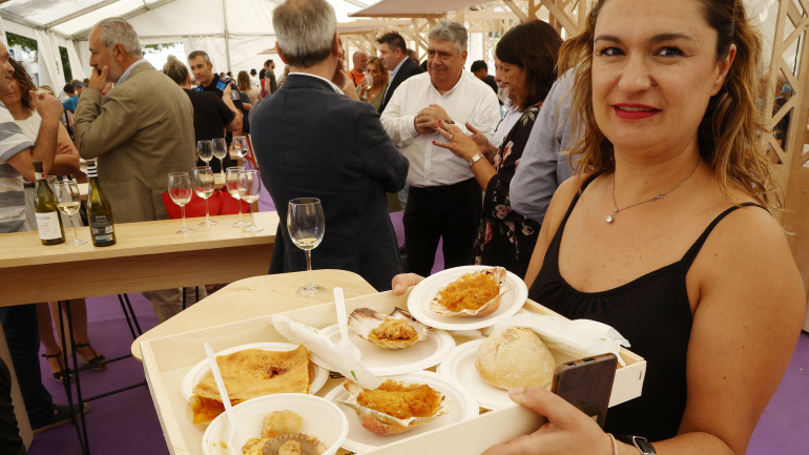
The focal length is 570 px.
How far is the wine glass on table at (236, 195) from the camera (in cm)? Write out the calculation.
Edge pixels: (233, 167), (240, 227)
Actual span across the line of sight ≈ 28.7 cm
Span in pixels = √((240 - 233)² + (227 - 167)²) = 60 px
Depth = focal length · actual span / span in pixels = 570 · 28.7 / 60 = 272.6 cm
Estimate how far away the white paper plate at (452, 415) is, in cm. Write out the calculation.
Edge pixels: (342, 447), (477, 404)
Actual span across the line of sight ≈ 21.1 cm
Span in pixels = √((477 - 342)² + (447 - 404)²) = 142 px
Depth = focal length · actual span / span in pixels = 570 · 21.1 / 142 = 84.7 cm
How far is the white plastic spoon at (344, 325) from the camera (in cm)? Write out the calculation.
Edge pixels: (334, 287), (356, 360)
Actual span across the line of sight ≈ 14.5 cm
Span in pixels = √((356 - 334)² + (360 - 287)²) = 76 px
Depth = focal length · actual span / span in pixels = 570 · 14.5 / 76 = 108.8 cm
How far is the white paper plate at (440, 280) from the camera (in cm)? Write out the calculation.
Edge pixels: (406, 303), (527, 290)
Actual span across the line of sight ≈ 25.3 cm
Span in pixels = √((527 - 406)² + (303 - 290)²) = 122 px
Depth = focal length · actual span / span in pixels = 570 · 25.3 / 122 = 118.2 cm
